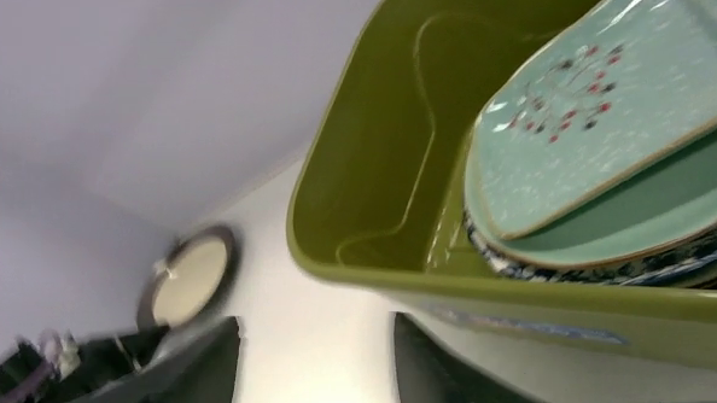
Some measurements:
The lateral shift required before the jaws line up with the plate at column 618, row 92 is 0.17 meters right.
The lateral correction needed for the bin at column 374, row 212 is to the right.
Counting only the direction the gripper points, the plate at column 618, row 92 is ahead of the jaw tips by 0.17 meters.
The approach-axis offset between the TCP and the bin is 0.20 meters.
